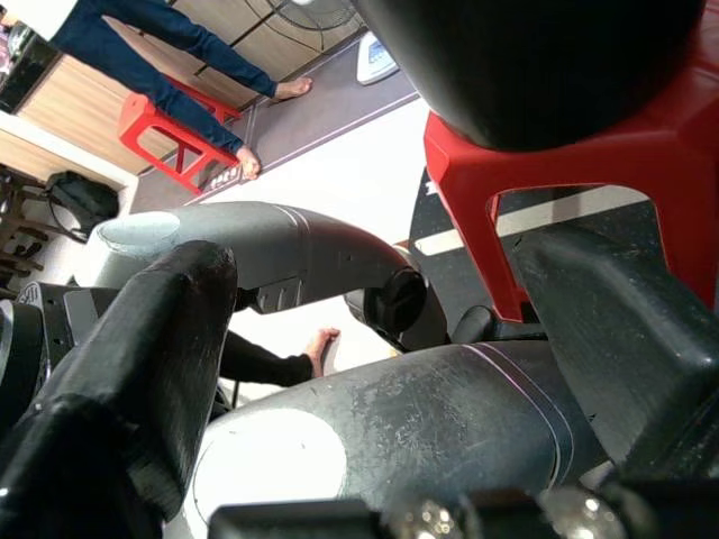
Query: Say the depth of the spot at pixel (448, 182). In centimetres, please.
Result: Close to 49.1 centimetres.
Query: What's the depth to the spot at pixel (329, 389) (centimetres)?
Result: 20.9 centimetres.
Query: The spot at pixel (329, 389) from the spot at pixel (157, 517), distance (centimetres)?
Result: Around 14.5 centimetres, point to point.
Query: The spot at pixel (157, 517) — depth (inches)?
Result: It's roughly 2.6 inches from the lens.
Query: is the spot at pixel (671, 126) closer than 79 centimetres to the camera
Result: yes
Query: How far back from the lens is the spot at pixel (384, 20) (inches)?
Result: That's 13.6 inches.
